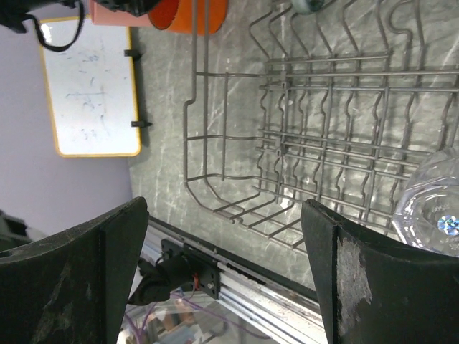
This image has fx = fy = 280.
Input: What side-to-side motion aligns the claw with the dish rack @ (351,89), in cm? Just the number. Use signs: + is right.
Output: 13
Input: How long is a straight line from the fingertips to the orange mug @ (171,16), in cm? Just the number.
Output: 36
Input: Along the gripper's pointing direction, would the dish rack lie beyond a 38 cm advance?
Output: nope
